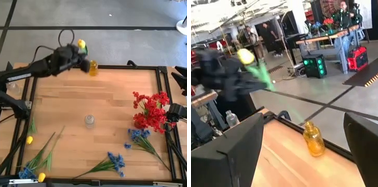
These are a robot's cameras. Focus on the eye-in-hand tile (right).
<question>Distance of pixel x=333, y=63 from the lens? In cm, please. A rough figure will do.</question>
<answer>About 409 centimeters.</answer>
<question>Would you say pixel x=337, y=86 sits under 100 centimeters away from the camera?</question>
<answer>No.</answer>
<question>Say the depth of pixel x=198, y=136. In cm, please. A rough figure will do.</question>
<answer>About 76 centimeters.</answer>
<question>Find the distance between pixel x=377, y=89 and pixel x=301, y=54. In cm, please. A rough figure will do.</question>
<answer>About 211 centimeters.</answer>
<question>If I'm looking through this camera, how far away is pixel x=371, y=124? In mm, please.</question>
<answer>About 85 millimeters.</answer>
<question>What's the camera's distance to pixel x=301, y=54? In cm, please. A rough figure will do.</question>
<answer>About 421 centimeters.</answer>
